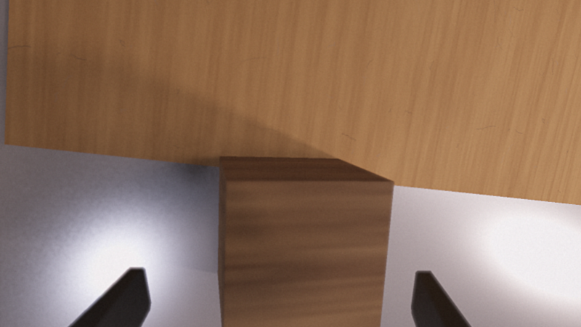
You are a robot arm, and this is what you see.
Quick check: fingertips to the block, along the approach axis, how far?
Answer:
0.6 inches
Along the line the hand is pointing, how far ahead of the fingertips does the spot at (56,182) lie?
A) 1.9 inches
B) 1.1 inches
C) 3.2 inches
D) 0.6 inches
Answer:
A)
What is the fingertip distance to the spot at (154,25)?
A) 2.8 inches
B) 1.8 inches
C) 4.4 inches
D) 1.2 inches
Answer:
C)
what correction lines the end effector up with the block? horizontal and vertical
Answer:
right by 0.2 inches, up by 0.1 inches
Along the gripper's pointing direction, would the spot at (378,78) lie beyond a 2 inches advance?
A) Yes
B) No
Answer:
A)
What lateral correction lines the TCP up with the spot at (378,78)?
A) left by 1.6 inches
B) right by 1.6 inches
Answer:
B)
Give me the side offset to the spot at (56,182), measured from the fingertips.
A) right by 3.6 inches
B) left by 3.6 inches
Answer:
B)
